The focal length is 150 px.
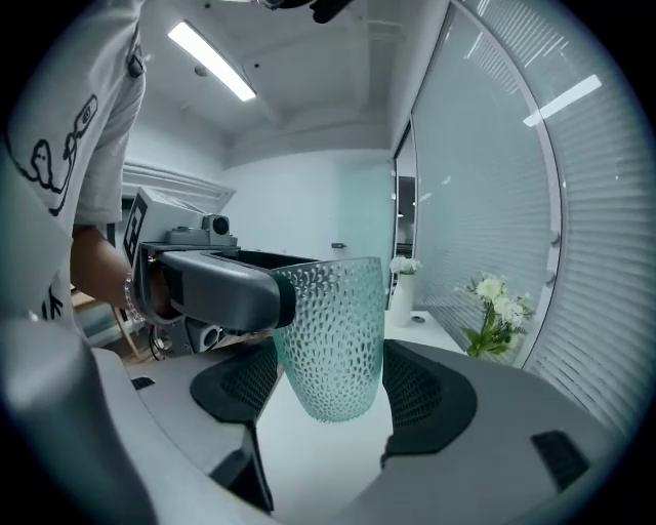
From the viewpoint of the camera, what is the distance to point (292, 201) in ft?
7.762

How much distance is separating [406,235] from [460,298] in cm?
183.1

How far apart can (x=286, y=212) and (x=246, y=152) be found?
5.202 ft

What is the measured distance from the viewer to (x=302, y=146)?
2.196m

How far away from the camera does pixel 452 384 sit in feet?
0.130

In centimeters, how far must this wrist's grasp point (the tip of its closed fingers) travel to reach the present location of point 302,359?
3.4

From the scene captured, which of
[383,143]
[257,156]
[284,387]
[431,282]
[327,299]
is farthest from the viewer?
[257,156]

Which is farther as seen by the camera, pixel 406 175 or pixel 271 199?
pixel 271 199

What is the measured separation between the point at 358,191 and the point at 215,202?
2758mm

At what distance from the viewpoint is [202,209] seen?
2347 millimetres

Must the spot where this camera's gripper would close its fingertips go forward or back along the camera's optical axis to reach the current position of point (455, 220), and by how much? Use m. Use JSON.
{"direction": "forward", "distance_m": 0.530}

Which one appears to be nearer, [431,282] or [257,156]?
[431,282]

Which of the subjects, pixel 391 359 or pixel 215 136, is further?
pixel 215 136

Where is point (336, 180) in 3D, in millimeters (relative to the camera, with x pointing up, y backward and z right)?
(1247, -2182, 127)

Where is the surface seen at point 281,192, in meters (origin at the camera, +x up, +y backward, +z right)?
(1.178, -2.379, -0.778)

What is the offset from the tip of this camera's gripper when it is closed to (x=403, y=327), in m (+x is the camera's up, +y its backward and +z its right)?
(-0.229, -0.505, 0.335)

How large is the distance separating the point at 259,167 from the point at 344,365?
3.170m

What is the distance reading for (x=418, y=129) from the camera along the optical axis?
95.8cm

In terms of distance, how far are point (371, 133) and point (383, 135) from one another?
19.4cm

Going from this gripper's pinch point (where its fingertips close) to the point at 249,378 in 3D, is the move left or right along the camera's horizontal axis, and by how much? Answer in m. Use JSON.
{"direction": "left", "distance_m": 0.031}

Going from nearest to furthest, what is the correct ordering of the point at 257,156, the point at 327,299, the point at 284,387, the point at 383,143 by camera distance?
the point at 327,299 → the point at 284,387 → the point at 383,143 → the point at 257,156

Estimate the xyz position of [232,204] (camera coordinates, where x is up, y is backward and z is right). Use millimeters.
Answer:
(1137, -2614, -1859)

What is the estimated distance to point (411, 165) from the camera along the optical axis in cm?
198.4

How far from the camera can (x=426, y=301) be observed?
2.981ft

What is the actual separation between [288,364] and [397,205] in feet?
7.771

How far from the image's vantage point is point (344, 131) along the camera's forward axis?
2035mm

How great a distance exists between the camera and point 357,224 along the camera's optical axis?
2.226 m
